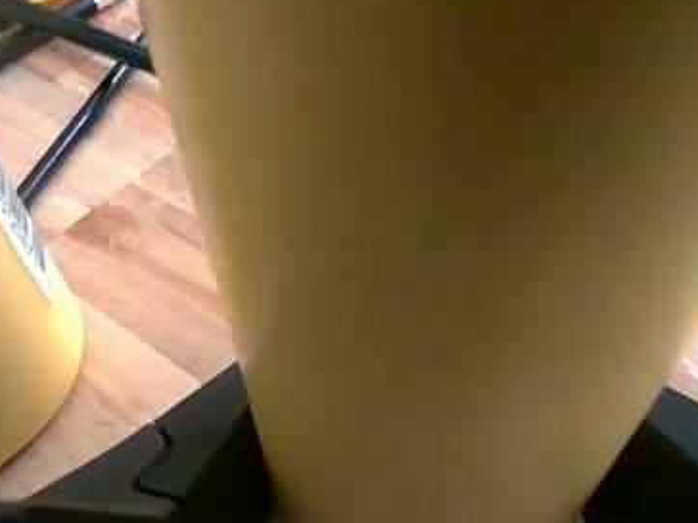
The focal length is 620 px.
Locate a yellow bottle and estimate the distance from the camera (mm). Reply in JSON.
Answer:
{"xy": [509, 182], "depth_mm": 40}

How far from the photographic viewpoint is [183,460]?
6.5cm

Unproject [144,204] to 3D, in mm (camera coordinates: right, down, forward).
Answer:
(-47, -13, 143)

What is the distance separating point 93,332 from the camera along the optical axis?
122 millimetres

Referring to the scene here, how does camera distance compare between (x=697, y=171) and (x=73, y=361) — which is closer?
(x=697, y=171)

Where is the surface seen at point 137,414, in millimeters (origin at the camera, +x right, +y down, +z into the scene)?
(-37, 27, 111)

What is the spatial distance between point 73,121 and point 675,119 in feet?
0.510

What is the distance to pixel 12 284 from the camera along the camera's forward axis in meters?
0.093

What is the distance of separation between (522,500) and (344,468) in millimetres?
21

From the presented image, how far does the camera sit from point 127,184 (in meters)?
0.148

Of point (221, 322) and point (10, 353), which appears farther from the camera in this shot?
point (221, 322)

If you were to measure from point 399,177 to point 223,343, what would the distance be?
8.6 centimetres

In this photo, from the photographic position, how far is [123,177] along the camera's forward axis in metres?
0.149

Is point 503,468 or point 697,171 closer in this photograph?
point 697,171

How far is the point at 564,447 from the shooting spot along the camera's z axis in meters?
0.064

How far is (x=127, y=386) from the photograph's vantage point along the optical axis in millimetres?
114

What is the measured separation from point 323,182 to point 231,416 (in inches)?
1.71

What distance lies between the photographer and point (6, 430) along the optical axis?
10.0 cm
